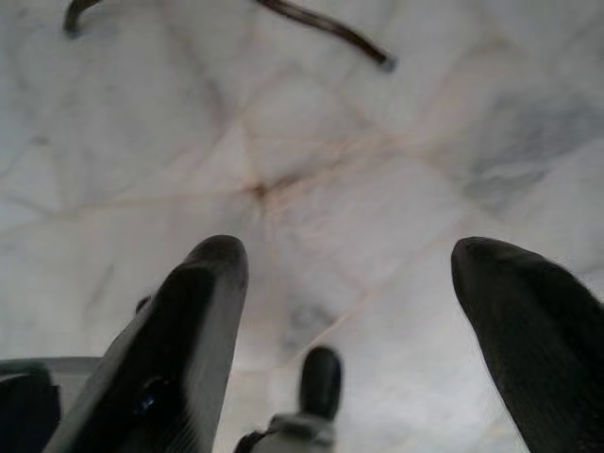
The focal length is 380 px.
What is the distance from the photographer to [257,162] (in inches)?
27.12

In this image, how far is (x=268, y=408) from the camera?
0.64 metres

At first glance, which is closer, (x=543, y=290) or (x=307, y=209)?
(x=543, y=290)

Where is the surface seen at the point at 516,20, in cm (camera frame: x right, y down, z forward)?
(44.8, -42.9, 78.5)

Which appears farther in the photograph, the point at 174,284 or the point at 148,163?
the point at 148,163

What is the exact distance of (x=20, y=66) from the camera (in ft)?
2.73

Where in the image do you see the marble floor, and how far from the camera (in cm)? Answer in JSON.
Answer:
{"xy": [311, 170], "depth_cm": 66.3}

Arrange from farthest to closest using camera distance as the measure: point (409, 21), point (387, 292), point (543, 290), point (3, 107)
point (3, 107) > point (409, 21) > point (387, 292) > point (543, 290)

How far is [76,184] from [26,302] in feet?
0.85

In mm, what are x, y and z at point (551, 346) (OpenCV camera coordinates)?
(41, 20, 62)

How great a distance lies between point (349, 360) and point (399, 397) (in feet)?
0.32

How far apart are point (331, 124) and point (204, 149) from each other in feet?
0.83

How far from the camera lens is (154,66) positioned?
803mm

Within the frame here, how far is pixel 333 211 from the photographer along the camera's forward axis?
65.0 cm

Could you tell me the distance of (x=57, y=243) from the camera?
787mm

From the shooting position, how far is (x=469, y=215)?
62.3 cm

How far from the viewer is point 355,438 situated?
0.61 metres

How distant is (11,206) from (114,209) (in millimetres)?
242
